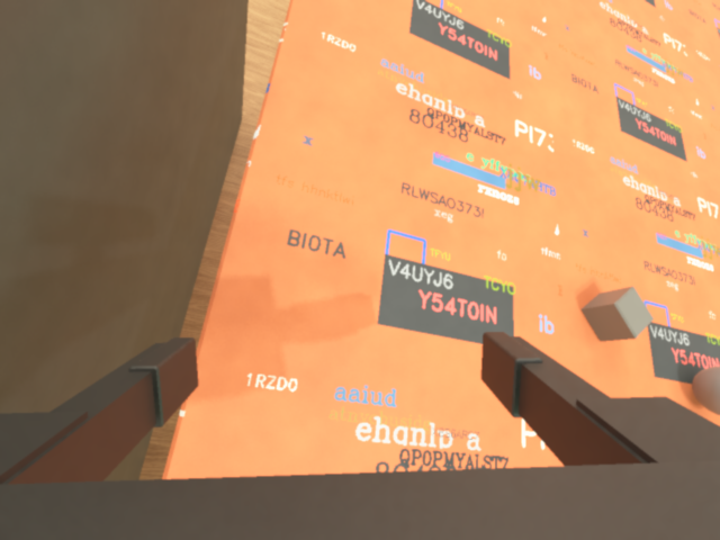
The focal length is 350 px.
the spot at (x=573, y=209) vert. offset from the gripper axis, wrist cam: 0.059 m up
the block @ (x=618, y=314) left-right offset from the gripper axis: 0.200 m right
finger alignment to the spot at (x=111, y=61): 0.171 m left, then 0.167 m up
